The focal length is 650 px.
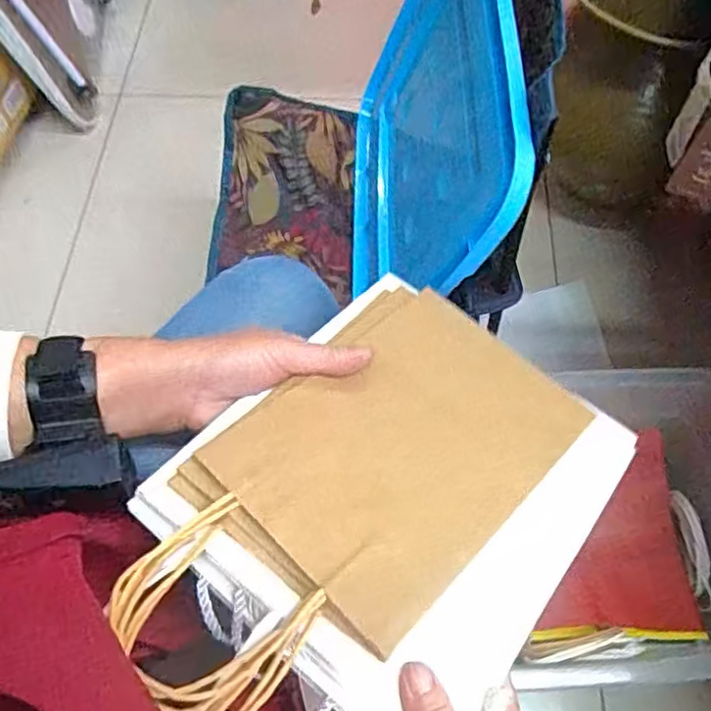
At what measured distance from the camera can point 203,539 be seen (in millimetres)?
341

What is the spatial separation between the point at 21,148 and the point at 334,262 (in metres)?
0.790

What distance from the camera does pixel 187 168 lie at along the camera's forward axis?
4.179ft

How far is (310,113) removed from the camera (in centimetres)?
82.3

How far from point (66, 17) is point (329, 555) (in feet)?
4.610

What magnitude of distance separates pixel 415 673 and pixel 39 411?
0.820 ft

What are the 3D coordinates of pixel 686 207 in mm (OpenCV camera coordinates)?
(509, -228, 969)

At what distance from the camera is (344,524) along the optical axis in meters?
0.351

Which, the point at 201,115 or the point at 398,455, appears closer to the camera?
the point at 398,455

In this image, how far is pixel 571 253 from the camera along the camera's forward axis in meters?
1.112

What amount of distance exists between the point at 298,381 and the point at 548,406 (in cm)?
16.3

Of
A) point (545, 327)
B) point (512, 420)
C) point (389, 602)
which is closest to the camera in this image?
point (389, 602)

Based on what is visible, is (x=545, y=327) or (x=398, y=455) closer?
(x=398, y=455)

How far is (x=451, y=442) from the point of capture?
39.6 cm

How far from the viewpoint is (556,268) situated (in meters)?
1.132

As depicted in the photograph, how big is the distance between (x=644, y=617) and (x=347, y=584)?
0.545 m

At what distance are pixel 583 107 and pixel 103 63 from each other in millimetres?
992

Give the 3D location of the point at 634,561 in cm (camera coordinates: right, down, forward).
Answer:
(33.3, 24.6, 75.4)

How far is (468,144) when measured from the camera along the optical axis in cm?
57.8

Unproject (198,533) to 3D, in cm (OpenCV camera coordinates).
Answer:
(-8.1, 9.2, 34.2)

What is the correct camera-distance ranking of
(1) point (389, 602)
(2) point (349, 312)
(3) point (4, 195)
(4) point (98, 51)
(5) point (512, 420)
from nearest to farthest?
(1) point (389, 602) → (5) point (512, 420) → (2) point (349, 312) → (3) point (4, 195) → (4) point (98, 51)

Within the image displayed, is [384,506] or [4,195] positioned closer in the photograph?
[384,506]

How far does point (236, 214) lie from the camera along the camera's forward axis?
0.795 m
